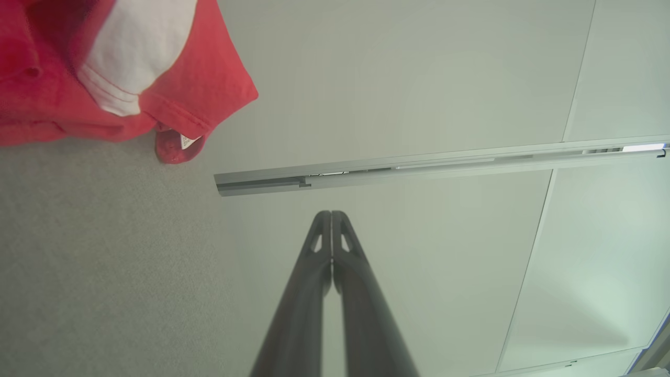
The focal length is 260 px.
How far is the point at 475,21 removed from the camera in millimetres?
544

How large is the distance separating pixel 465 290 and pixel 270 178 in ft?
2.290

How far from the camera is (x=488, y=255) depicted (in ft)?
2.531

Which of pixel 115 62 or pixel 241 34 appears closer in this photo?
pixel 115 62

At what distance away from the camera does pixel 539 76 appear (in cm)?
58.0

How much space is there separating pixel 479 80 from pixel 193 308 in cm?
68.3

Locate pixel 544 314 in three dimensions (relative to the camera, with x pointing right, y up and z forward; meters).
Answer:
(0.725, -0.459, 0.863)

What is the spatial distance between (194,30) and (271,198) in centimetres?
58.5

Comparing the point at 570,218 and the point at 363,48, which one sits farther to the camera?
the point at 570,218

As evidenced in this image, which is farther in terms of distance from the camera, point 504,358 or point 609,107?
point 504,358

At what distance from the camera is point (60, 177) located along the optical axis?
0.146m

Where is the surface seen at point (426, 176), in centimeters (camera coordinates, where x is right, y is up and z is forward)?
(23.9, 1.2, 67.1)

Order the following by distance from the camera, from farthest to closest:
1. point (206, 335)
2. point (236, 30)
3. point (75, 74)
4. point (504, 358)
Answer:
point (504, 358), point (236, 30), point (206, 335), point (75, 74)

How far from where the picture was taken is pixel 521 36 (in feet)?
1.801

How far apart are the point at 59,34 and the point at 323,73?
51.8cm

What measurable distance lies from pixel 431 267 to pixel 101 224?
0.790m

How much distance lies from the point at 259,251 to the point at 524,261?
0.809m

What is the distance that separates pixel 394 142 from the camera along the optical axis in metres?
0.654

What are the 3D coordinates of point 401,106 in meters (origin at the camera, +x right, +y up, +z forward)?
(0.159, 0.179, 0.618)

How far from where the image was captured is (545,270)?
0.787 metres

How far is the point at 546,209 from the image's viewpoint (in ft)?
2.309

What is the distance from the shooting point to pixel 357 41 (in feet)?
1.843

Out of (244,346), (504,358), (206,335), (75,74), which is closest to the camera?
(75,74)
